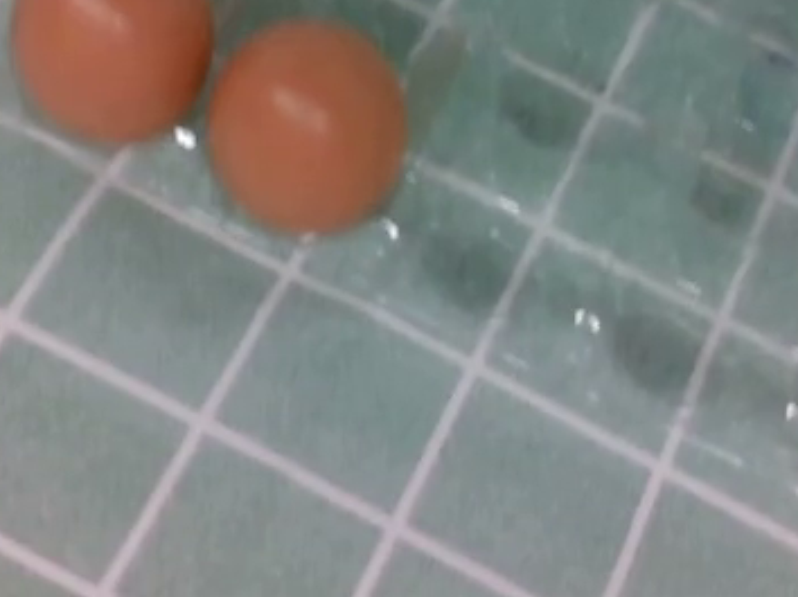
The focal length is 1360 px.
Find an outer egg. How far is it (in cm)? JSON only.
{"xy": [113, 32], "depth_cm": 28.1}
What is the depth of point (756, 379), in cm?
32.7
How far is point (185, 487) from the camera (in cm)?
29.5
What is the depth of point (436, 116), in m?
0.342
